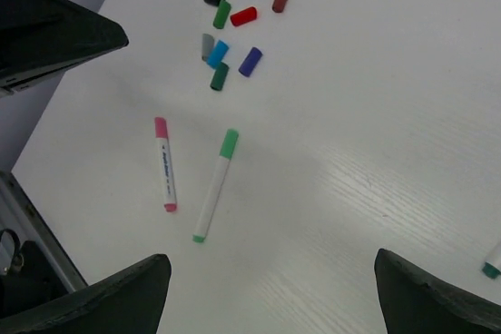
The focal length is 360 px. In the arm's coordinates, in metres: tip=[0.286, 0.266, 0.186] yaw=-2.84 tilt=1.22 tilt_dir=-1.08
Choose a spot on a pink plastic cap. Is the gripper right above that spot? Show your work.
Pink plastic cap: at (160, 122)
Where the gripper would land: (370, 288)
Gap right in the image ~ -0.234 m
Gap up in the image ~ 0.210 m
Image right, in the arm's axes = (cos(yaw), sin(yaw)) = (cos(-2.84), sin(-2.84)) = (-0.955, -0.297)
Image up, in the arm's axes = (-sin(yaw), cos(yaw)) = (0.297, -0.955)
Move = gap right * image right + gap up * image up = -0.234 * (-0.955, -0.297) + 0.210 * (0.297, -0.955) = (0.286, -0.131) m
Target = tip + move = (0.286, 0.266) + (0.286, -0.131) = (0.572, 0.135) m
Length of the move = sqrt(0.286**2 + (-0.131)**2) = 0.315 m
Lined up (within 0.02 m)? 0.315 >= 0.02, so no
